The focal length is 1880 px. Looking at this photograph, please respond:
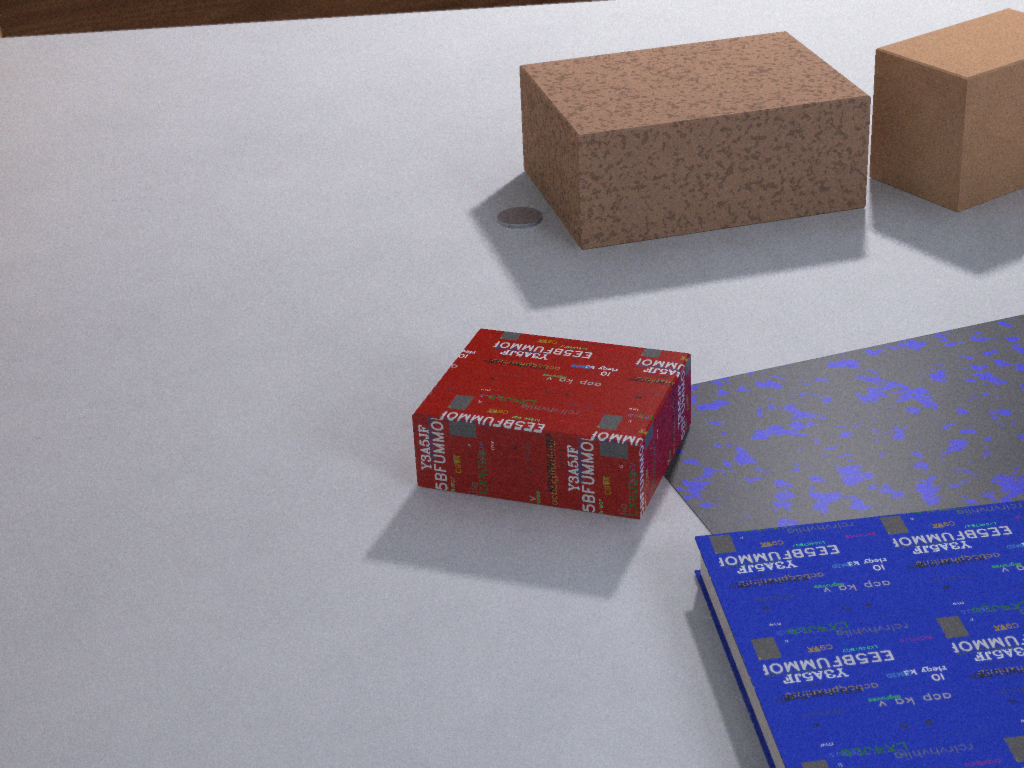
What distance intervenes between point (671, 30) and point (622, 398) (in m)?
0.503

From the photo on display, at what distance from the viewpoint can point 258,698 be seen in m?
0.565

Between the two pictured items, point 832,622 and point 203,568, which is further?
point 203,568

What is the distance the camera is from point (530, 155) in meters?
0.905

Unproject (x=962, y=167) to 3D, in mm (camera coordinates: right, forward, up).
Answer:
(203, 846, 98)

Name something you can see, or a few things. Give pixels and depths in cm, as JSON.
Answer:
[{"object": "coin", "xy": [520, 217], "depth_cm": 86.9}]

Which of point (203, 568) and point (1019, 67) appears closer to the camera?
point (203, 568)

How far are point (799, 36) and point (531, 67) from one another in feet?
0.833

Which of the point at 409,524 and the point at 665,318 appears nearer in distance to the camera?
the point at 409,524

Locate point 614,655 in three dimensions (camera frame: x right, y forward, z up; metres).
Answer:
(0.031, 0.576, -0.083)

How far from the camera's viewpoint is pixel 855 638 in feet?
1.817

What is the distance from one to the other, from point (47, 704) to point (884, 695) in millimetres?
248

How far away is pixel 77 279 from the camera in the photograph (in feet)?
2.742

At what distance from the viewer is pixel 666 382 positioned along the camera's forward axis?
663mm

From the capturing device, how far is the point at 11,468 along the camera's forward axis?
69.2cm

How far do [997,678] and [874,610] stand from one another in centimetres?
4.5

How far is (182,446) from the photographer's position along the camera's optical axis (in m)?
0.701

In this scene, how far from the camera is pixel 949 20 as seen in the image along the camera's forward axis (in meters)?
1.100
